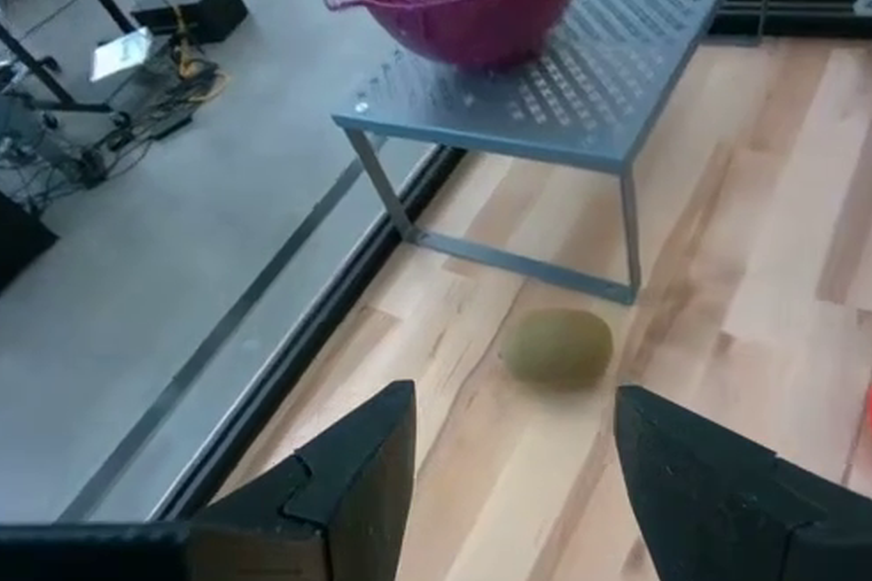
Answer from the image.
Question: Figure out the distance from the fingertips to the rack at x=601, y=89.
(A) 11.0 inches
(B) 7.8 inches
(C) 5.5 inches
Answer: (A)

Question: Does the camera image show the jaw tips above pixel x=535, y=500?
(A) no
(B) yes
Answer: (B)

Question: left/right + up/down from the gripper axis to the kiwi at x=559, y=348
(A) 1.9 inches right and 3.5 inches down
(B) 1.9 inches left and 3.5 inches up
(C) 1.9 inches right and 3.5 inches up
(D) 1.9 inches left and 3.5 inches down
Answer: (A)

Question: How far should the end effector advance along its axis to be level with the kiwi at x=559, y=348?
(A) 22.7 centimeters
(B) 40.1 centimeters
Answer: (A)

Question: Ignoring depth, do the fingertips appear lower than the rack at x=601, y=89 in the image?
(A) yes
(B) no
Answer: (A)

